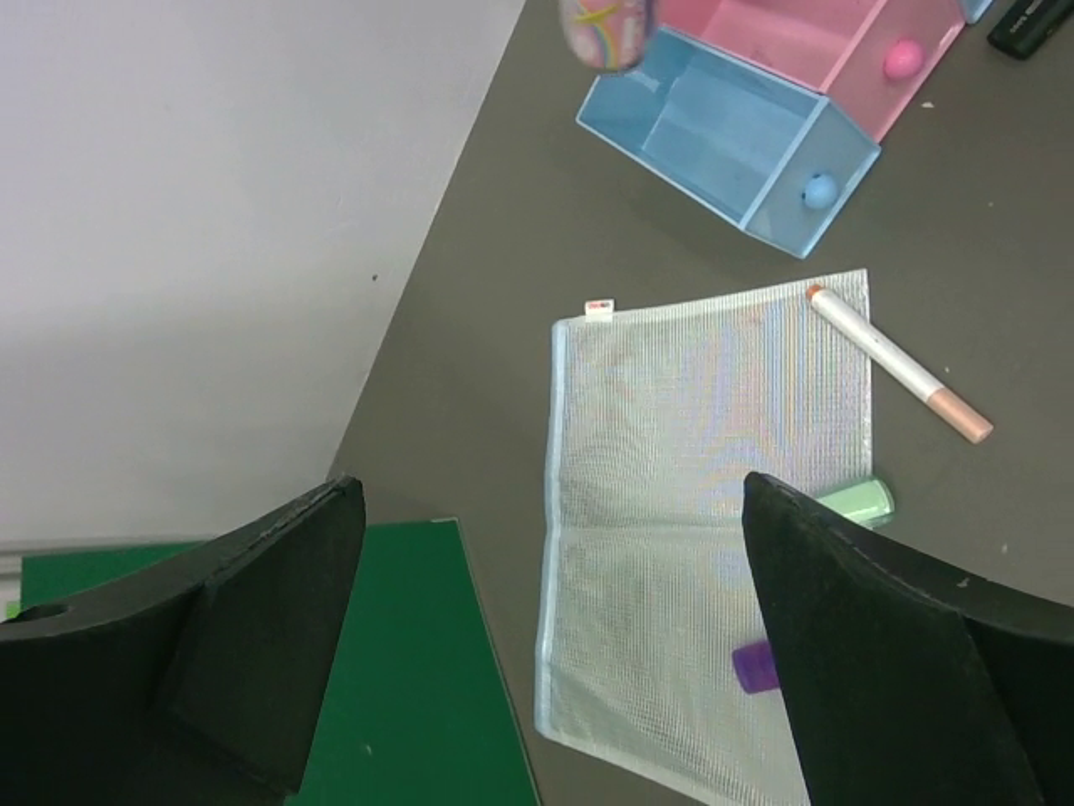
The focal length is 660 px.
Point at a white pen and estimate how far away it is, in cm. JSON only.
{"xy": [927, 387], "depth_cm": 34.0}
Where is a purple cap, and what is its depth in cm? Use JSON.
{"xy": [755, 664], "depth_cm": 38.1}
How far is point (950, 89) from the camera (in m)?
0.35
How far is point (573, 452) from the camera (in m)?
0.51
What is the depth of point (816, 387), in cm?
38.9
